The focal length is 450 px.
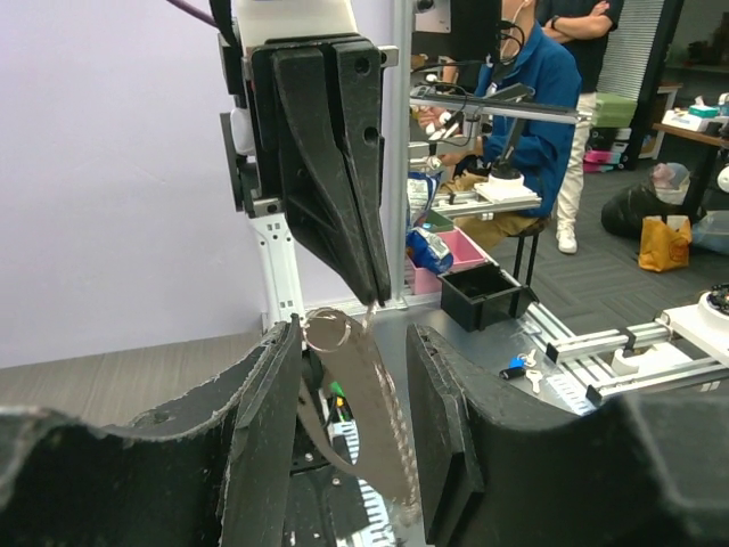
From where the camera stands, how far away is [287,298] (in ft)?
1.948

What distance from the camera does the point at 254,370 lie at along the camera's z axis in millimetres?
98

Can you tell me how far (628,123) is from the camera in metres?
4.196

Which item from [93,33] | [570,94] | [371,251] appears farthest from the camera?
[570,94]

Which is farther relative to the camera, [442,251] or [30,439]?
[442,251]

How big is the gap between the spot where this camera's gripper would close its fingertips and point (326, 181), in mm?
92

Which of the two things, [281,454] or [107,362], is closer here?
[281,454]

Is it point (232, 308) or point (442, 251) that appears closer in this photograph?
point (232, 308)

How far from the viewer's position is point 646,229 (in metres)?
2.799

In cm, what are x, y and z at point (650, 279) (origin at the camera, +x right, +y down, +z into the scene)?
(171.0, 2.3, 265.4)

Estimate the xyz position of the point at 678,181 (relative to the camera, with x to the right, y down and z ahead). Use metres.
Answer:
(1.976, -0.595, 2.793)

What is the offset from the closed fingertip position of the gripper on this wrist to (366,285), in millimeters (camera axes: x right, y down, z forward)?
(4, -14, 66)

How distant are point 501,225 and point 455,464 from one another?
1.593m

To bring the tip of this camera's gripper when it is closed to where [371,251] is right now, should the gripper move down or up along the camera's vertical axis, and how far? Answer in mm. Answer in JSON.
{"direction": "up", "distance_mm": 30}

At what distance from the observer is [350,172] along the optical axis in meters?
0.218

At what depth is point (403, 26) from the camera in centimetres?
74.0

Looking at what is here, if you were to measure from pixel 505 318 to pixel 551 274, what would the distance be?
1.985 metres

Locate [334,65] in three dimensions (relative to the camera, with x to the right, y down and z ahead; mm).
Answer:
(-15, -99, 210)

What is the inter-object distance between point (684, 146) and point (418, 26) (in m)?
3.458

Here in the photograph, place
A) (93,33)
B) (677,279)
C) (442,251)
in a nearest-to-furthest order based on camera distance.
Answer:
(93,33) < (442,251) < (677,279)

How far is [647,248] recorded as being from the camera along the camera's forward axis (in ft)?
9.154

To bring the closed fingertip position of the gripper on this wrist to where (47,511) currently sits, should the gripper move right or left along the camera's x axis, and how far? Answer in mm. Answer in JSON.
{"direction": "left", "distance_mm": 20}

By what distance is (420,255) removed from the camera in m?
0.976

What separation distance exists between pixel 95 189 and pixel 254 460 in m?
0.814

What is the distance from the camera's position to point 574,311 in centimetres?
234.8

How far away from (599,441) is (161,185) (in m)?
0.838

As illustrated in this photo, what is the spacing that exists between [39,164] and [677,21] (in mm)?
4883
